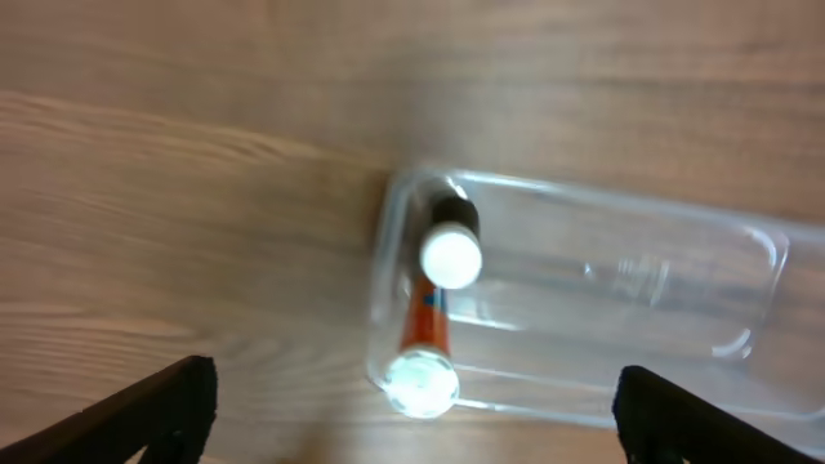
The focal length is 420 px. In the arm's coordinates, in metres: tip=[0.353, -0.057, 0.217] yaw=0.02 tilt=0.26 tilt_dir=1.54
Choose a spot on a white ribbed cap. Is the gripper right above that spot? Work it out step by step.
White ribbed cap: pixel (451, 250)
Going straight down, the gripper lands at: (408, 218)
Offset right in the image ≈ 0.021 m
Offset up in the image ≈ 0.004 m
Image right, in the arm's axes = (cos(yaw), sin(yaw)) = (cos(0.02), sin(0.02)) = (1.000, 0.020)
Image up, in the arm's axes = (-sin(yaw), cos(yaw)) = (-0.020, 1.000)
Move = offset right · image right + offset up · image up = 0.021 · (1.000, 0.020) + 0.004 · (-0.020, 1.000) = (0.021, 0.004) m
Target = tip + move = (0.353, -0.057) + (0.021, 0.004) = (0.374, -0.053) m
Distance to move = √(0.021² + 0.004²) = 0.021 m
Lined up (within 0.02 m)? 0.021 ≥ 0.02, so no
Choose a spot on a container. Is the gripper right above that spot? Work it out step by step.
Container: pixel (672, 288)
Going straight down, the gripper lands at: (408, 218)
Offset right in the image ≈ 0.209 m
Offset up in the image ≈ -0.053 m
Image right, in the arm's axes = (cos(yaw), sin(yaw)) = (cos(0.02), sin(0.02)) = (1.000, 0.020)
Image up, in the arm's axes = (-sin(yaw), cos(yaw)) = (-0.020, 1.000)
Move = offset right · image right + offset up · image up = 0.209 · (1.000, 0.020) + (-0.053) · (-0.020, 1.000) = (0.210, -0.049) m
Target = tip + move = (0.353, -0.057) + (0.210, -0.049) = (0.563, -0.106) m
Distance to move = √(0.210² + (-0.049)²) = 0.216 m
Lined up (within 0.02 m)? 0.216 ≥ 0.02, so no
